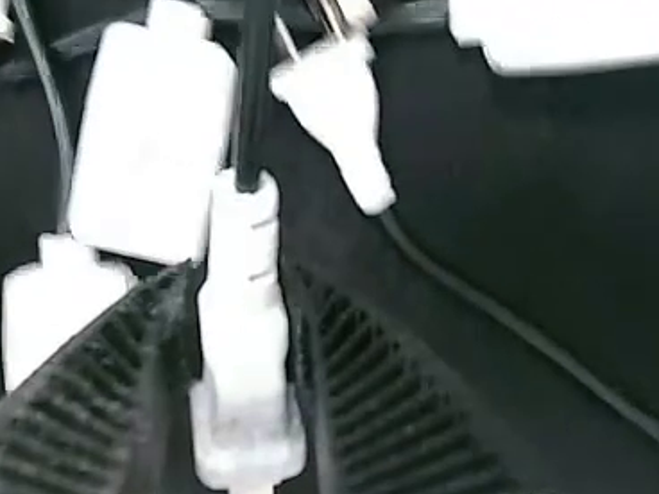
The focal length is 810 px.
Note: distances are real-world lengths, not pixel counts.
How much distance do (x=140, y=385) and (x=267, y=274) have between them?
0.028m

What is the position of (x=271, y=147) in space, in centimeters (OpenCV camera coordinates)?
(-1.5, -2.5, 20.2)

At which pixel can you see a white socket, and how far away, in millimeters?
(153, 145), 183 millimeters

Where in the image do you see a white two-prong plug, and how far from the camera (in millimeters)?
(240, 351), 124 millimeters

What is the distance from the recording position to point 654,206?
20.7 centimetres

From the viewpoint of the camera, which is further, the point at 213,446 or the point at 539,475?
the point at 213,446

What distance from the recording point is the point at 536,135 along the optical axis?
202mm

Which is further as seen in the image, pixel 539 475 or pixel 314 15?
pixel 314 15

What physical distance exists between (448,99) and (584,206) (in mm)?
44

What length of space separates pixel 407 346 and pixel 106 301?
3.95 inches

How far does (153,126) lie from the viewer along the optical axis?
0.183 meters

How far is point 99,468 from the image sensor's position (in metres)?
0.092

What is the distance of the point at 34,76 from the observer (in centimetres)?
19.9

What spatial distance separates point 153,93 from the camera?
0.182 metres

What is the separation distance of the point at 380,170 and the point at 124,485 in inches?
4.81

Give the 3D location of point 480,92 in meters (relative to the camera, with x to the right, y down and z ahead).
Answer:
(0.038, -0.039, 0.200)

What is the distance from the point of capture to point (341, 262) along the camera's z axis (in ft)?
0.680

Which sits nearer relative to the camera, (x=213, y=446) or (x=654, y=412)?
(x=213, y=446)

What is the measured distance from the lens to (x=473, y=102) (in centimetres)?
20.0
